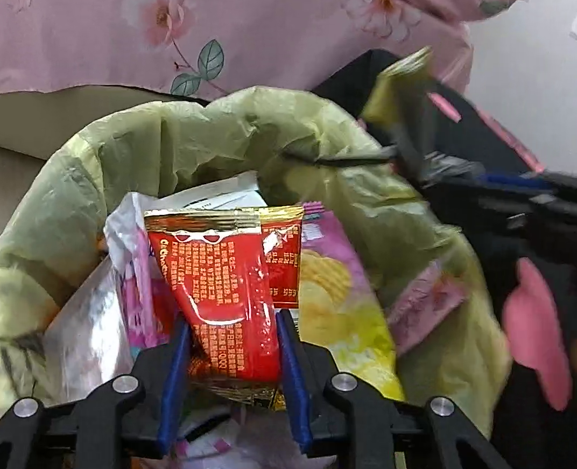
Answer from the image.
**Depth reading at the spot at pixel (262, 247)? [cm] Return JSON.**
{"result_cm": 12.8}

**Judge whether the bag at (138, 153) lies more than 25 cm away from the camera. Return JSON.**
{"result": false}

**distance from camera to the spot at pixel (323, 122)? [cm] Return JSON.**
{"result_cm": 18.3}

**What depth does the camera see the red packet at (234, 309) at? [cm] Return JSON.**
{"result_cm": 11.1}

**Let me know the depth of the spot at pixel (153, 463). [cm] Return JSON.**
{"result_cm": 8.4}

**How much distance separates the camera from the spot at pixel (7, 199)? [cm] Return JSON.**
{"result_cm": 58.4}

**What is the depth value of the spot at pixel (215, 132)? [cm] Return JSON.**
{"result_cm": 16.3}

